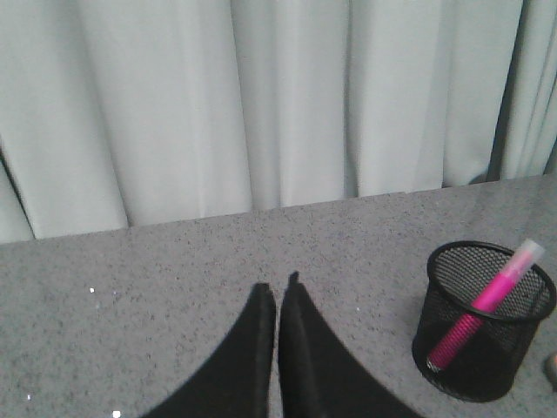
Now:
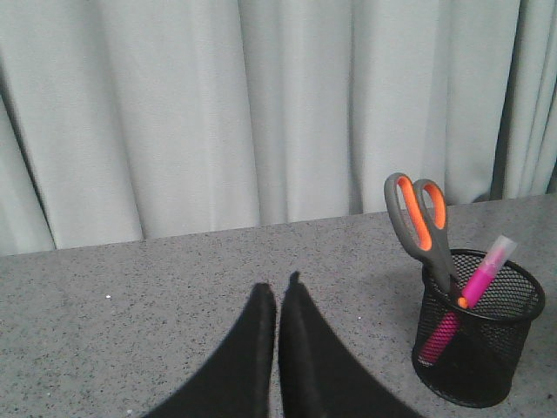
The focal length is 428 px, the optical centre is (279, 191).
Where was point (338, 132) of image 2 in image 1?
[333, 113]
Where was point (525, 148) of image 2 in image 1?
[525, 128]
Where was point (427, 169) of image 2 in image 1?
[426, 154]
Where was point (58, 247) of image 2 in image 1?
[37, 237]
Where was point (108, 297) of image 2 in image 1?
[91, 290]
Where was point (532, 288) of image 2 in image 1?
[542, 283]
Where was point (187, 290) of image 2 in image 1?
[176, 281]
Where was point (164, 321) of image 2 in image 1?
[153, 316]
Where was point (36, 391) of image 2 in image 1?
[15, 393]
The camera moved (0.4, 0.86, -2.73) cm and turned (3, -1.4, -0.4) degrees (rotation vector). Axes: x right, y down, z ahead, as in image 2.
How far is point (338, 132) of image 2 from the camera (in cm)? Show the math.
Match in image 1: (333, 113)
Lens distortion: small
With the camera's turn undone = (333, 113) rotated by (-3, 1.4, 0.4) degrees = (344, 136)
Shift in x = 344 − 338 = 6 px, too small to triangulate
Depth ≈ 57.5 cm
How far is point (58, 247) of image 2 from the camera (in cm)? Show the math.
Match in image 1: (37, 237)
Lens distortion: small
With the camera's turn undone = (37, 237) rotated by (-3, 1.4, 0.4) degrees = (49, 257)
Shift in y = 257 − 247 = 10 px
Pixels from centre = 257 − 191 = 66 px
Depth = (focal length × move down − pixels from centre × move ahead) / shift = (428 × 0.86 − 66 × (-2.73)) / 10 = (368.08 − (-180.18)) / 10 = 548.26 / 10 = 54.8 cm
